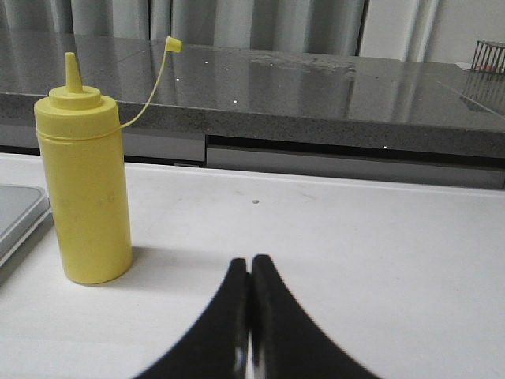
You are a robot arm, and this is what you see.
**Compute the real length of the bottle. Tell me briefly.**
0.197m or so.

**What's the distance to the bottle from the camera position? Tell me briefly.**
Roughly 0.295m.

